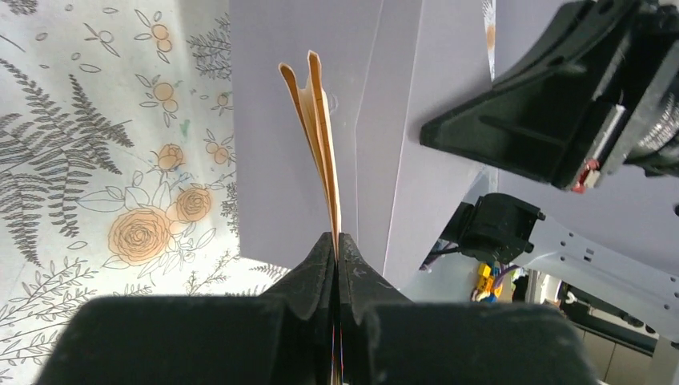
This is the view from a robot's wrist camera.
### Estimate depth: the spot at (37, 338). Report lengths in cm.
20.4 centimeters

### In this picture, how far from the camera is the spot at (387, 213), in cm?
21.4 centimeters

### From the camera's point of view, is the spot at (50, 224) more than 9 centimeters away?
yes

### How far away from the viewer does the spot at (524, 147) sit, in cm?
19.8 centimeters

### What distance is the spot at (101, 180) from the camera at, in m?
0.212 meters

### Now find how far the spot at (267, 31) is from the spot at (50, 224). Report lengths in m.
0.167 meters

